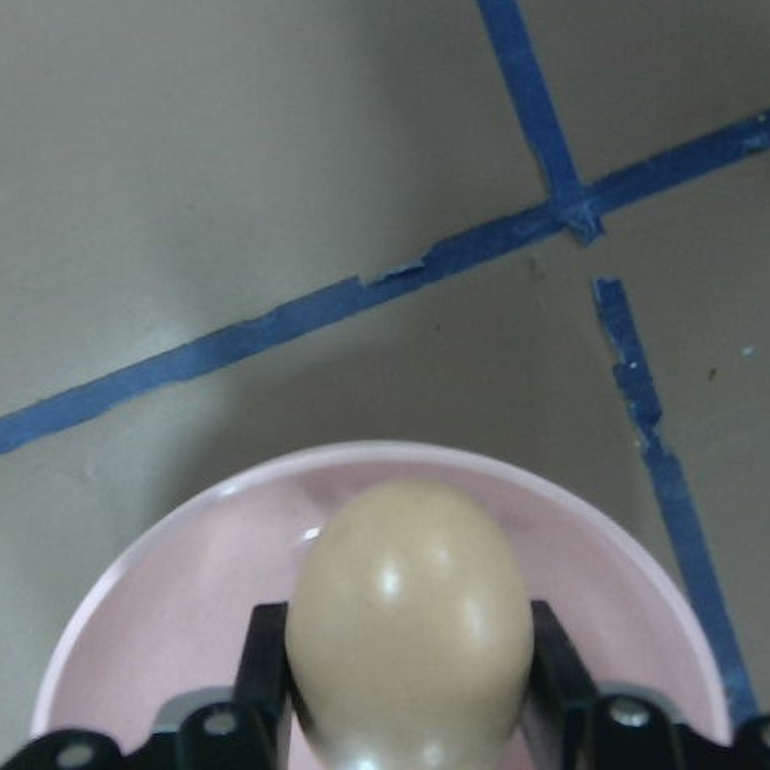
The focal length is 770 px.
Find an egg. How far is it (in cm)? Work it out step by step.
Location: (409, 621)
Edges: (287, 624), (530, 624)
Size in the image = 530 - 287 = 243 px
Real size ~ 4.4 cm
Distance = focal length * real size / size in the image = 770 * 4.4 / 243 = 13.9 cm
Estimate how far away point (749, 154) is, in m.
0.212
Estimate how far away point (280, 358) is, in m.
0.218
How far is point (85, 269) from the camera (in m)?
0.213
